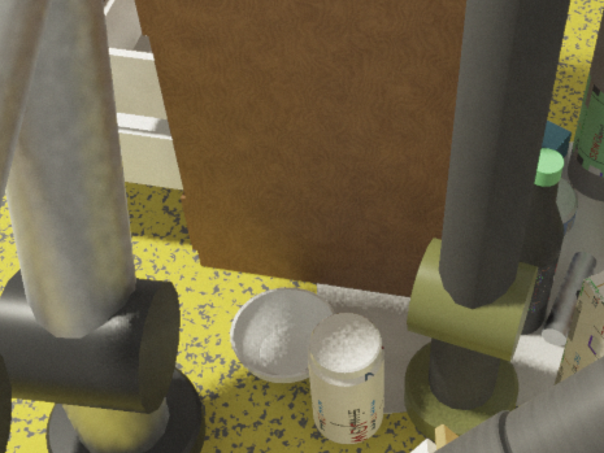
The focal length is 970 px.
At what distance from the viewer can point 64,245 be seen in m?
0.716

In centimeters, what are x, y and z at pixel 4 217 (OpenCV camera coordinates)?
(-33.4, -1.0, 113.7)

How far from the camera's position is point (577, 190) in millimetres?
1113

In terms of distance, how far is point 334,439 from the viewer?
91.6 centimetres

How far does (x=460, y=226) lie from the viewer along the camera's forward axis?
71.8 centimetres

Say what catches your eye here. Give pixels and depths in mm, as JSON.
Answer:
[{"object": "bowl", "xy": [278, 332], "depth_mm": 1006}, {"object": "jar", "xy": [347, 378], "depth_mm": 831}]

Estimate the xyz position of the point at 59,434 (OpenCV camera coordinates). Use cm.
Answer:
(-22.1, 19.1, 91.5)

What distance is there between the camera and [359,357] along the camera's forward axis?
83.0 centimetres

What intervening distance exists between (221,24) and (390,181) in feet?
0.699

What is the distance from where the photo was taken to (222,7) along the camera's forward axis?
78.8cm

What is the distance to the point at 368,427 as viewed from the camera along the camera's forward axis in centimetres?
90.4

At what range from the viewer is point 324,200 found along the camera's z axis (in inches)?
37.03
